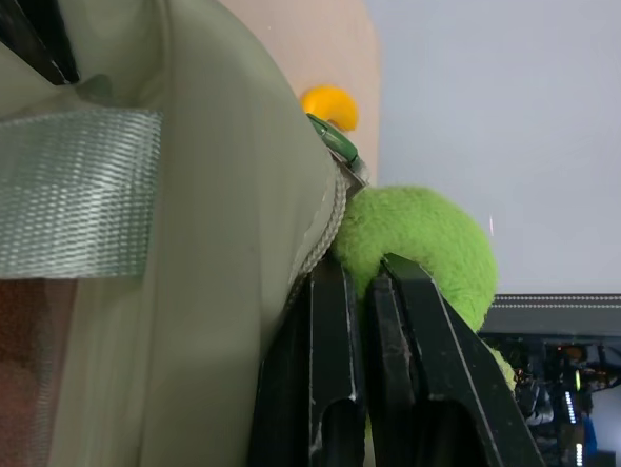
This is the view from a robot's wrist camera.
Estimate the distance from the camera to point x=236, y=89. [inches] Answer in a sentence.
Looking through the camera, point x=236, y=89 is about 2.9 inches away.
Could you estimate how far the green plush keychain at x=426, y=238 is from the camera, in inches? Answer in a sentence.
The green plush keychain at x=426, y=238 lies at roughly 3.8 inches from the camera.
From where this photo was taken, how far away is point x=41, y=118, in inches? Answer in a sentence.
From the viewpoint of this photo, point x=41, y=118 is 3.2 inches away.
Length of the straight line joining point x=103, y=138 and the green plush keychain at x=426, y=238, in inches? Answer in a sentence.
The estimated distance from the green plush keychain at x=426, y=238 to point x=103, y=138 is 2.8 inches.
